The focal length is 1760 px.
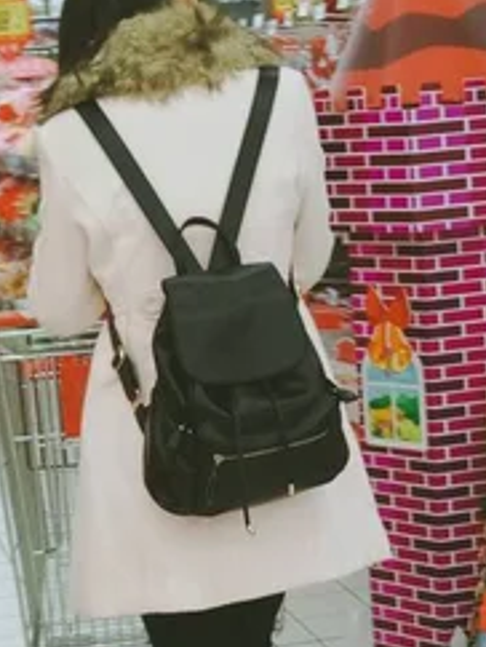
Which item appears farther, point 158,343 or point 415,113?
point 415,113

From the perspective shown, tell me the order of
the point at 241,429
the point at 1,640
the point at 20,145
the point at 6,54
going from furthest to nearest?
the point at 6,54 > the point at 20,145 > the point at 1,640 > the point at 241,429

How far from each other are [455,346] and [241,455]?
1500mm

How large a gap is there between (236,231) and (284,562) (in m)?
0.52

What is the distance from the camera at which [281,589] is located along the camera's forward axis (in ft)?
9.07

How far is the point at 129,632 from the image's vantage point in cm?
367

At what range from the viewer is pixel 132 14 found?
9.09ft

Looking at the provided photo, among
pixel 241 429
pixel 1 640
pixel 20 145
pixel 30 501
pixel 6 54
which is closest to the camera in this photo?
pixel 241 429

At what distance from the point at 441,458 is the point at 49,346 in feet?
3.37

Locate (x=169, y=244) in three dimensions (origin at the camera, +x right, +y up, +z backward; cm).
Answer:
(-11, 12, -267)

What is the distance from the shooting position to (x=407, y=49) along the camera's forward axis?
4.03 meters

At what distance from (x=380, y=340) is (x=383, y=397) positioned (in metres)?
0.14

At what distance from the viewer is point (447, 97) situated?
3.94 meters

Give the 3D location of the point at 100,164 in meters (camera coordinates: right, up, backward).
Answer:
(-0.22, 0.24, -2.69)

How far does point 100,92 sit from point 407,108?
1.36 metres

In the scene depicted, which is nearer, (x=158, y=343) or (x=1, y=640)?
(x=158, y=343)

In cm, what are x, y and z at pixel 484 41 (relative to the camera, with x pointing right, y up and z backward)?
(54, 63, -401)

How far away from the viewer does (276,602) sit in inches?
112

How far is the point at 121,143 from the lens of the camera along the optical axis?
2691mm

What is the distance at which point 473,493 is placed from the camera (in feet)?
13.4

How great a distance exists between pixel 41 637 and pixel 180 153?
132 cm

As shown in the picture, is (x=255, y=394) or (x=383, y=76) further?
(x=383, y=76)

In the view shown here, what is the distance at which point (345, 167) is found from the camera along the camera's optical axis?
4.09m
